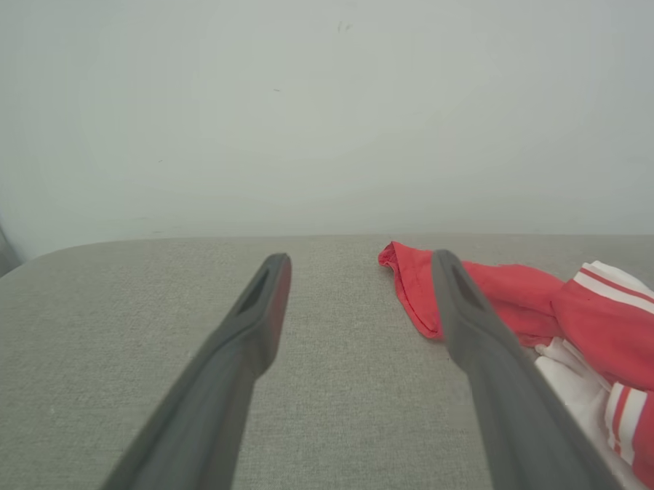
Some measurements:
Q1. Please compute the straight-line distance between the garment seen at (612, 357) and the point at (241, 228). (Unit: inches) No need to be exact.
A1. The 3D distance between the garment seen at (612, 357) and the point at (241, 228) comes to 24 inches.

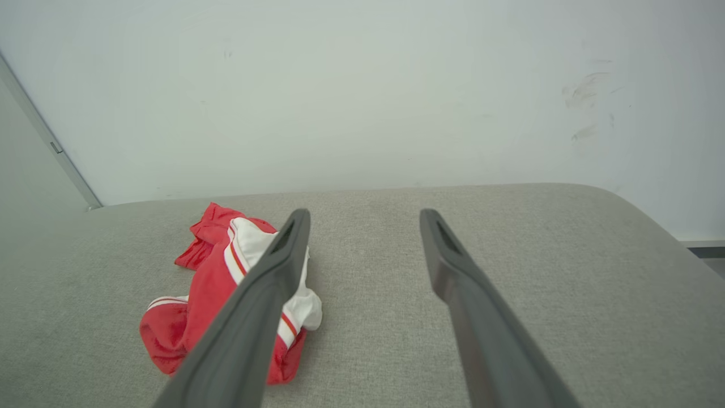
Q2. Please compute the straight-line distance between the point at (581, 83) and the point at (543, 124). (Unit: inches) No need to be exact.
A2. The 3D distance between the point at (581, 83) and the point at (543, 124) comes to 4 inches.

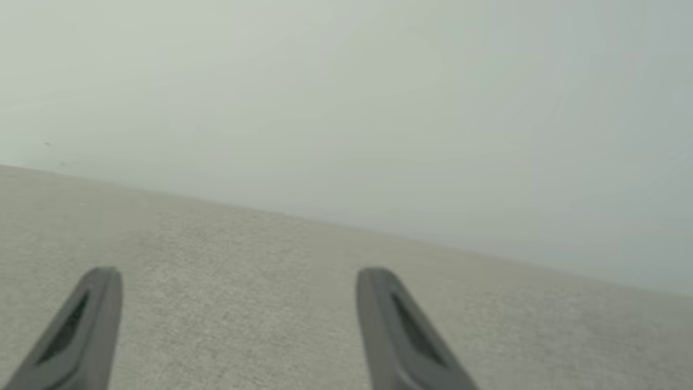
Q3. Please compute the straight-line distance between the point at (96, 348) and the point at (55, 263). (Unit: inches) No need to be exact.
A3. The 3D distance between the point at (96, 348) and the point at (55, 263) comes to 14 inches.

